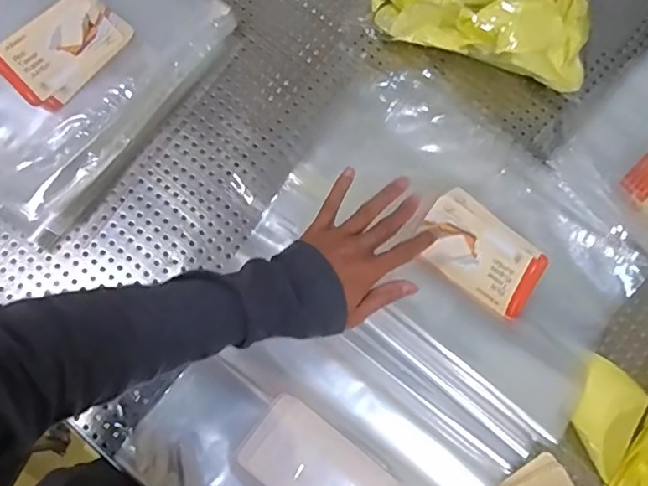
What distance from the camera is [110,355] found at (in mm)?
348

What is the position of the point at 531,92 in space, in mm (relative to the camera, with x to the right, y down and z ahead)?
(243, -177, 696)

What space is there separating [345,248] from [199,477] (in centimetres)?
26.2

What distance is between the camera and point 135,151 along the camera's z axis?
595mm

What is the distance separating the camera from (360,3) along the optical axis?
69.1 cm

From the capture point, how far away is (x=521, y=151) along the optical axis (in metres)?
0.657

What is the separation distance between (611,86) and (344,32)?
325 millimetres

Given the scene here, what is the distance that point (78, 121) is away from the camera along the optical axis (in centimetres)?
57.4

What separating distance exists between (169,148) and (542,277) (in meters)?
0.429

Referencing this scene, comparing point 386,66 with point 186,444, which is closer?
point 186,444

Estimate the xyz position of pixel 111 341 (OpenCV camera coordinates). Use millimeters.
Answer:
(-140, 65, 344)

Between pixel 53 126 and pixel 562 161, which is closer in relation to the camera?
pixel 53 126

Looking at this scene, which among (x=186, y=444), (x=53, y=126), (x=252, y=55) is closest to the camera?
(x=186, y=444)

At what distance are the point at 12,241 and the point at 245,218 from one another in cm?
25.0

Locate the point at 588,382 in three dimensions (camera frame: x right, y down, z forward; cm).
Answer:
(26.4, 14.3, 57.9)

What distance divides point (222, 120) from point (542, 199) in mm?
366

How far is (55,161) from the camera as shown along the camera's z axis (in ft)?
1.808

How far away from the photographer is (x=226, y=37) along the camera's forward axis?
639 millimetres

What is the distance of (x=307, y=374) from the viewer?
1.848 ft

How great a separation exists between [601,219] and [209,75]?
0.462 m

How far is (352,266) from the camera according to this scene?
1.542 ft

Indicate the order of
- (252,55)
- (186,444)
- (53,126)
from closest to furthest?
1. (186,444)
2. (53,126)
3. (252,55)

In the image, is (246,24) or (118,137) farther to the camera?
(246,24)
